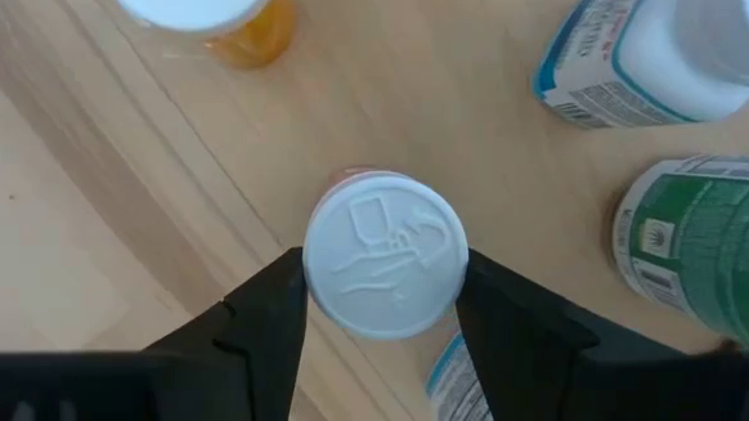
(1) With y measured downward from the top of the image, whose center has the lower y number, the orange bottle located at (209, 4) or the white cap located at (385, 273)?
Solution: The orange bottle
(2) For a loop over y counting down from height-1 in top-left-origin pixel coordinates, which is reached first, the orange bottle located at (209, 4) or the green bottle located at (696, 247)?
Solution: The green bottle
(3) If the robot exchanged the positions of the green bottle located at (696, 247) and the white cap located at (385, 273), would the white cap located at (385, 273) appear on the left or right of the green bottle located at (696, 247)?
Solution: Right
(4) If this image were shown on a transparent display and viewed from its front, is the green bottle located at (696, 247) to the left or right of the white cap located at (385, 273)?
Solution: Right
